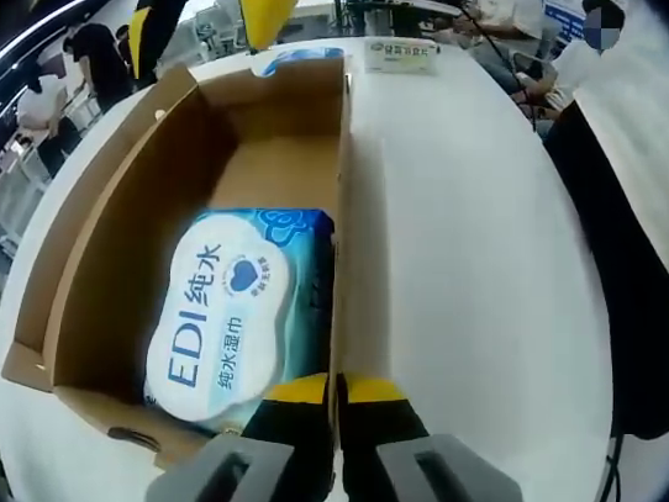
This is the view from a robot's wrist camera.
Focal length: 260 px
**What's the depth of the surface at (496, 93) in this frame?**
0.326 m

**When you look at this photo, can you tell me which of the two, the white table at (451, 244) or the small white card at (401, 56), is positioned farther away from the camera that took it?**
the small white card

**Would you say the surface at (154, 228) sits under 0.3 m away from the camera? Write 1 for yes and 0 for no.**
1

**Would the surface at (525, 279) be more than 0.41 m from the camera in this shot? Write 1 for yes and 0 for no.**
0

